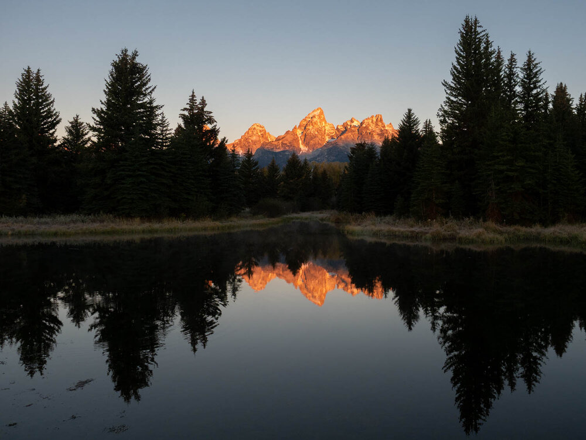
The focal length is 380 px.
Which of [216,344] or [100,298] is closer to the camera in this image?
[216,344]

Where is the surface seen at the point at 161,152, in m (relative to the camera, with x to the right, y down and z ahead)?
(-14.92, -7.61, 43.22)

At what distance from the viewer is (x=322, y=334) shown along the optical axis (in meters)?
9.16

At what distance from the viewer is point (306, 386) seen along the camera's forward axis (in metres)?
6.18

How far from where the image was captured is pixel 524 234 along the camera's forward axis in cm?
3023

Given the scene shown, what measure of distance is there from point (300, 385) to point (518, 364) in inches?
165

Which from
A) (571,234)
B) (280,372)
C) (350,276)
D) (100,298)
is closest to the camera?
(280,372)

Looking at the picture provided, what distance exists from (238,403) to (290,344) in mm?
2966

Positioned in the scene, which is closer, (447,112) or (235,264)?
(235,264)

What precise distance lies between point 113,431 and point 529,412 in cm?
567

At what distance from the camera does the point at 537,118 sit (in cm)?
4159

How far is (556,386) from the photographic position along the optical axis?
629 cm

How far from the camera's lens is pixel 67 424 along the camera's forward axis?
16.1 ft

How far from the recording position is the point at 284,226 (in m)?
54.9

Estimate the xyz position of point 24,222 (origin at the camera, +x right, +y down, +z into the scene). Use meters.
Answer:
(-25.42, 0.25, 36.12)

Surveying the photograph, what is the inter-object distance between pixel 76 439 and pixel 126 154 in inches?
1530

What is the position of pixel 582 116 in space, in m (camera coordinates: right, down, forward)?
(40.80, -14.59, 53.75)

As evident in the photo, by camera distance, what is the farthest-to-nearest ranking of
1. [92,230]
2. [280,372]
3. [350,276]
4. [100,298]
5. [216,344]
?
[92,230] > [350,276] > [100,298] > [216,344] > [280,372]

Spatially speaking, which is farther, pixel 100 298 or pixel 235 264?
pixel 235 264

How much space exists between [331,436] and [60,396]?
4.03 metres

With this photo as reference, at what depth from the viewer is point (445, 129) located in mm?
42781

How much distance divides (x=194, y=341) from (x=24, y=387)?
3111mm

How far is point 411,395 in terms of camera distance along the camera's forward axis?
5.93 meters
